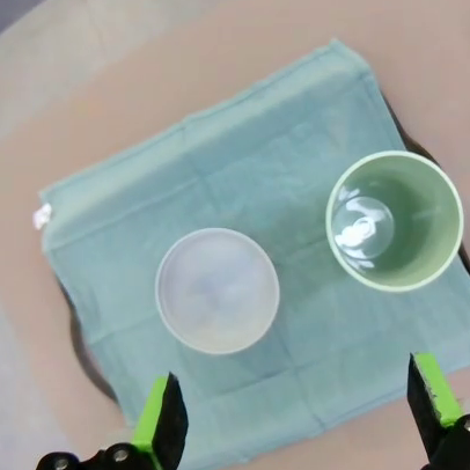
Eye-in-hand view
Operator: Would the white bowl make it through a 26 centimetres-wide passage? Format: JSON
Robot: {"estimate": true}
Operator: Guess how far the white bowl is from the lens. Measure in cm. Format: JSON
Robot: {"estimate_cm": 39.4}
